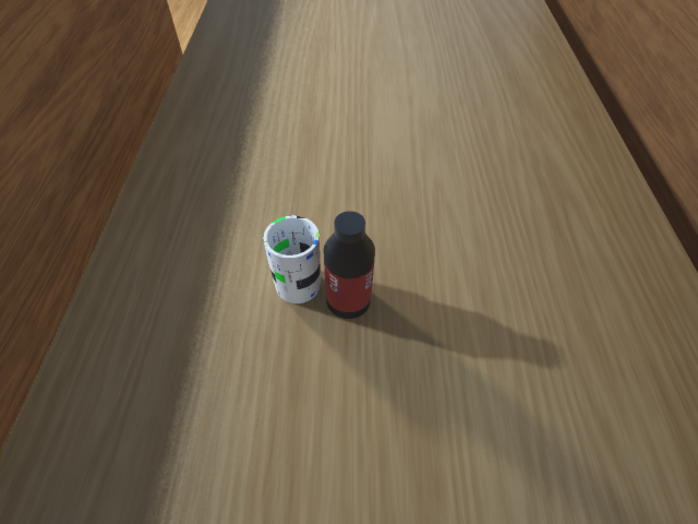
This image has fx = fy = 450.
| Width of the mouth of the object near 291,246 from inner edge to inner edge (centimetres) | 5.2 |
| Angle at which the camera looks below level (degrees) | 53 |
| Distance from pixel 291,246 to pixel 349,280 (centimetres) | 10.6 |
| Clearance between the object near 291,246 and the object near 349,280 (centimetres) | 0.9 |
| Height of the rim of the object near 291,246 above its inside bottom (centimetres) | 8.9 |
